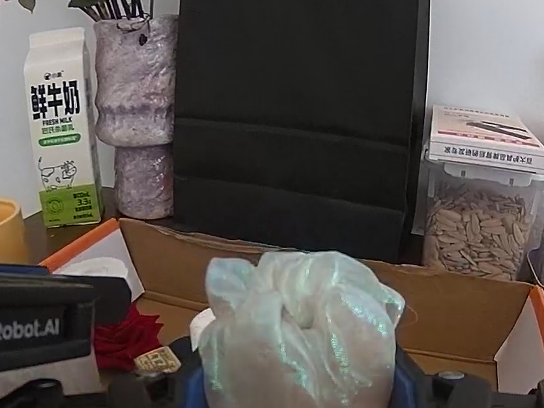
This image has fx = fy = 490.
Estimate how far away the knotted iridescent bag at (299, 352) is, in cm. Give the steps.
Physical size ≈ 4.7 cm
Endpoints: (200, 338), (394, 366)
Size in pixels = √((394 − 200)² + (366 − 338)²) = 196 px
Depth = focal length × physical size / size in pixels = 490 × 4.7 / 196 = 11.8 cm
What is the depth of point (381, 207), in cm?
45.3
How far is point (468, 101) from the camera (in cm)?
49.1
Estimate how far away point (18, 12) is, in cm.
65.7
